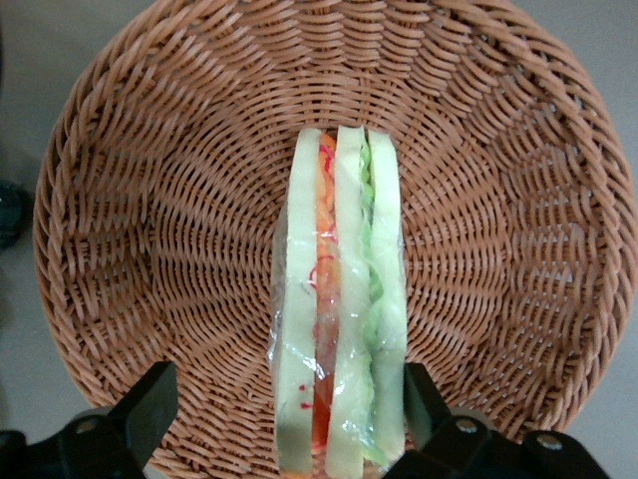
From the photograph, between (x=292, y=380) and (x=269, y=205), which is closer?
(x=292, y=380)

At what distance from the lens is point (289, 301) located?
0.15m

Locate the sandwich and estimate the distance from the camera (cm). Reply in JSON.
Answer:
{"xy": [339, 310], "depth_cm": 14.8}

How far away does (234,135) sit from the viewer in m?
0.22

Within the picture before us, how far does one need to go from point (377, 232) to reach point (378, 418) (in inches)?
2.92

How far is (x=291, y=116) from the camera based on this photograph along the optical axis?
8.34 inches

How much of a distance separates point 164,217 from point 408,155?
0.478 ft

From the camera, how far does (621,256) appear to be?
0.18 metres

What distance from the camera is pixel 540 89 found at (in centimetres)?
16.7

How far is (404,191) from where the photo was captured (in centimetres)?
21.5

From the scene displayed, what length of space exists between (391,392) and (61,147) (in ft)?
0.60

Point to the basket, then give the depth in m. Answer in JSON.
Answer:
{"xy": [150, 199], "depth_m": 0.231}

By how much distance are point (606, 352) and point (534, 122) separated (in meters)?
0.12

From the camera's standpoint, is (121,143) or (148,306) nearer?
(121,143)

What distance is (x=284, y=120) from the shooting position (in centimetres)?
21.3

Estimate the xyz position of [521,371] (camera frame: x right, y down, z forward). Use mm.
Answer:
(112, 71, 214)

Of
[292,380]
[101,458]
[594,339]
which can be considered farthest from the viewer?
[594,339]

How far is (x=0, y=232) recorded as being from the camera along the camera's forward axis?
0.23 m

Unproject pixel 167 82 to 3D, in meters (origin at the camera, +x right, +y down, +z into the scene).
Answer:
(-0.076, -0.080, 0.190)
